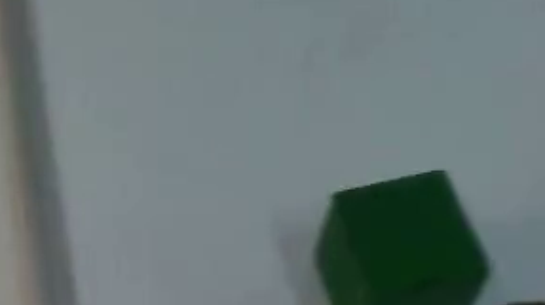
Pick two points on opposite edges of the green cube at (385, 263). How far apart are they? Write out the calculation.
Real span: about 6.7 cm
Endpoints: (322, 283), (475, 235)
Span in the image = sqrt((475 - 322)^2 + (283 - 235)^2) = 160 px
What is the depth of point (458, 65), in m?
0.58
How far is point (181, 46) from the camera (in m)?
0.56
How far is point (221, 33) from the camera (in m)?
0.57
